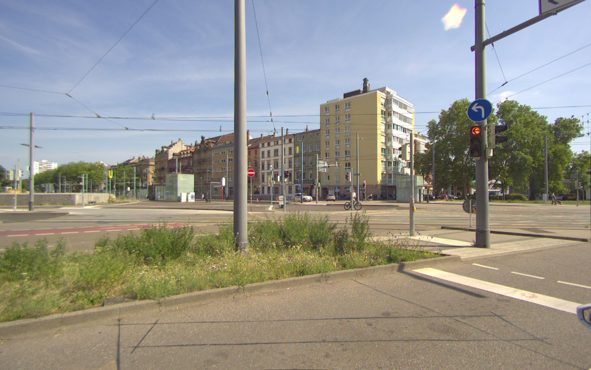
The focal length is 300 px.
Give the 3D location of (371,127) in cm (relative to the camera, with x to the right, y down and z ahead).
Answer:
(1598, -1244, 6605)

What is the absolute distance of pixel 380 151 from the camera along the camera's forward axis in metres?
67.2

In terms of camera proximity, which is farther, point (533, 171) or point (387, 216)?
point (533, 171)

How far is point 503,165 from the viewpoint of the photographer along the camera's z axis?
199ft

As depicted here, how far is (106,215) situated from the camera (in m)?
18.0

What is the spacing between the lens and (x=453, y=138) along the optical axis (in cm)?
6120

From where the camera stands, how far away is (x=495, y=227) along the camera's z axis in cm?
1147

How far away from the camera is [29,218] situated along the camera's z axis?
16.1 m

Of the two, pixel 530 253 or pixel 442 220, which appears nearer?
pixel 530 253

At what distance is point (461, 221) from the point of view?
573 inches

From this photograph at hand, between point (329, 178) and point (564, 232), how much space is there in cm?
6391

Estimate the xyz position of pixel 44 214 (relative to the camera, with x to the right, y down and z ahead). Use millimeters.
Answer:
(-15612, 1632, 18666)

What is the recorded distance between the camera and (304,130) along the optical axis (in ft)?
260

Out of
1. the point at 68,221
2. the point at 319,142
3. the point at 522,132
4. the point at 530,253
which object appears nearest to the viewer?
the point at 530,253

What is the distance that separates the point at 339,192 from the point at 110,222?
195 feet

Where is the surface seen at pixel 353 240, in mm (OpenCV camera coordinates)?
(1435, 1290, 7737)

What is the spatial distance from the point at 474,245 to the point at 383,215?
9.80m

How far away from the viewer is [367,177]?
66.6m

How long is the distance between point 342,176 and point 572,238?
6204 cm

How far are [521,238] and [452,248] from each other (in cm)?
350

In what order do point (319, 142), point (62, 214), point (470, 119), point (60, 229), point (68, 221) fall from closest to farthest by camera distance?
point (470, 119)
point (60, 229)
point (68, 221)
point (62, 214)
point (319, 142)

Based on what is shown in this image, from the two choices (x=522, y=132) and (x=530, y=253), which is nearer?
(x=530, y=253)

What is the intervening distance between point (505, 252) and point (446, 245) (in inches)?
51.2
